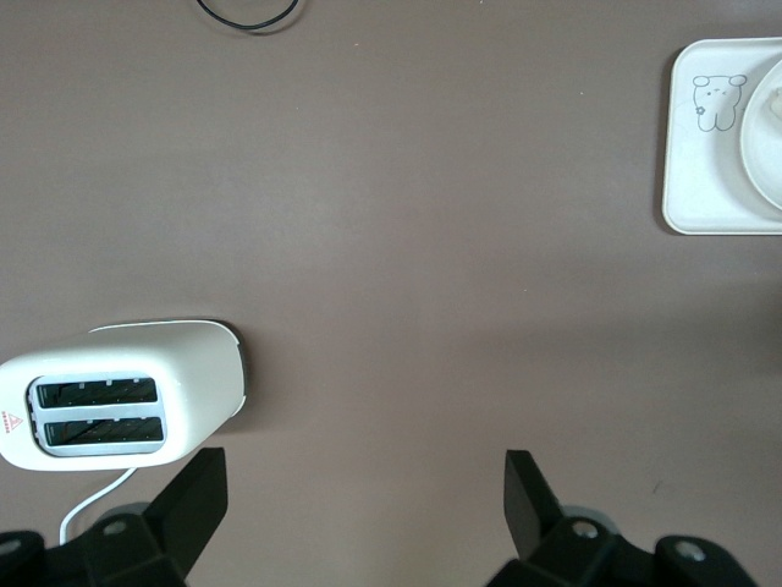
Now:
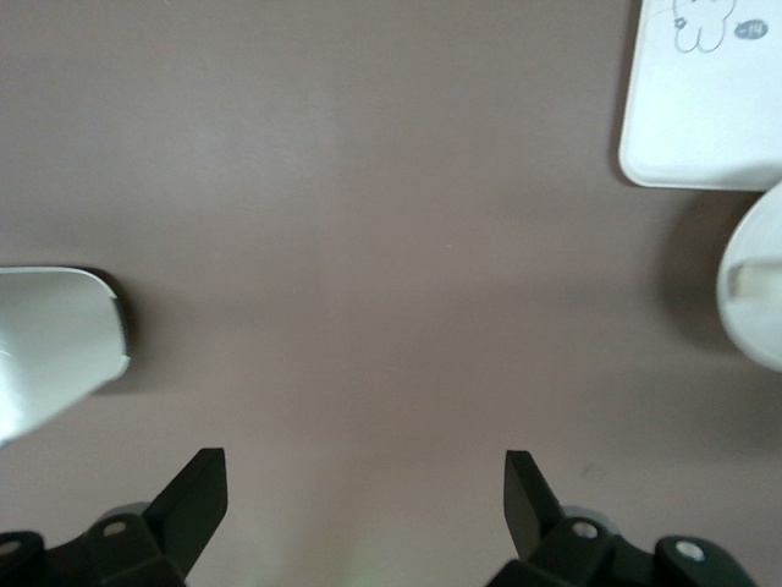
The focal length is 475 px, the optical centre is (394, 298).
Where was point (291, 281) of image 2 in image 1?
[390, 325]
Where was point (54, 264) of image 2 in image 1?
[185, 318]
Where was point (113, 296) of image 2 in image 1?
[237, 343]
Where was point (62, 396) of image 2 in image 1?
[208, 426]
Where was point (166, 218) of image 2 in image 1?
[285, 275]
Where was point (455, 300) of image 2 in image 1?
[531, 336]
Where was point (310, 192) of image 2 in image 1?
[408, 250]
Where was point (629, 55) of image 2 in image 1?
[663, 135]
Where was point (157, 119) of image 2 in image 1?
[283, 196]
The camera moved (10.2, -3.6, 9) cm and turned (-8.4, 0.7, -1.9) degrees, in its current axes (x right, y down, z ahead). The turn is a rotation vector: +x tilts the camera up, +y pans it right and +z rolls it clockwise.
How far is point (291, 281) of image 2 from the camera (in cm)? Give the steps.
Match in image 1: (390, 325)
Lens distortion: small
With the camera's turn undone = (390, 325) rotated by (8.4, -0.7, 1.9) degrees = (384, 255)
Disparity in x = 384 - 291 = 93 px
Pixels from centre = 384 - 394 = -10 px
Depth = (focal length × move right - pixels from centre × move ahead) / disparity = (475 × 10.2 - (-10) × 9) / 93 = (4845 - (-90)) / 93 = 4935 / 93 = 53.1 cm
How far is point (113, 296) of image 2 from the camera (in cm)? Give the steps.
Match in image 1: (237, 343)
Lens distortion: small
With the camera's turn undone = (237, 343) rotated by (8.4, -0.7, 1.9) degrees = (231, 268)
Disparity in x = 231 - 113 = 118 px
Pixels from centre = 231 - 394 = -163 px
Depth = (focal length × move right - pixels from centre × move ahead) / disparity = (475 × 10.2 - (-163) × 9) / 118 = (4845 - (-1467)) / 118 = 6312 / 118 = 53.5 cm
